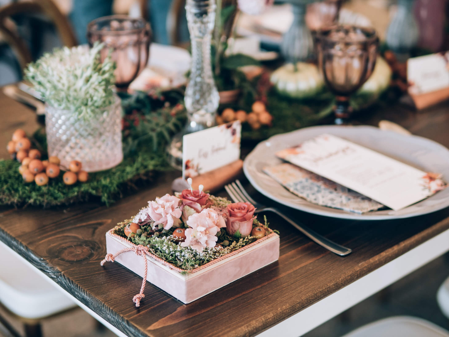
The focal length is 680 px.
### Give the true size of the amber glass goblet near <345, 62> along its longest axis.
around 6.0 inches

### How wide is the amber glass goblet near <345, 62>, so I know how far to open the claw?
Around 3.5 inches, I'd say.

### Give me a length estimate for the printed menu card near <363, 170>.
Approximately 8.5 inches.

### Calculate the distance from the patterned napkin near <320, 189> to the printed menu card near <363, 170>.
It's about 2.8 inches.

